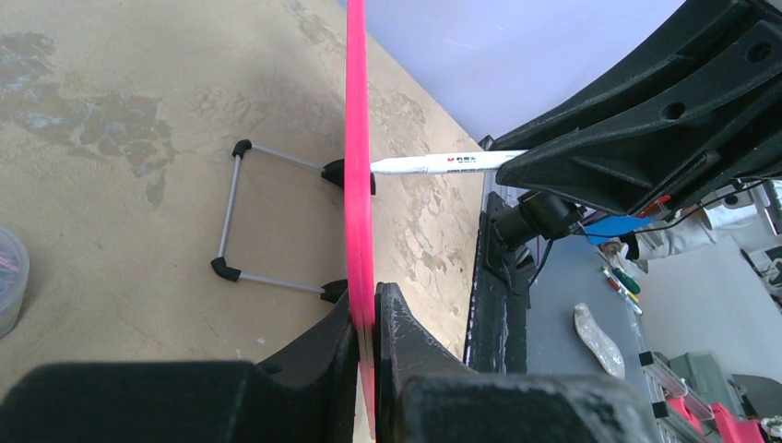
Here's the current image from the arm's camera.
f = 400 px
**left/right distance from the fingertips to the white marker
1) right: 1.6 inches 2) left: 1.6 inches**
1)

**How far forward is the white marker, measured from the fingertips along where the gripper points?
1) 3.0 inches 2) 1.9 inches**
1)

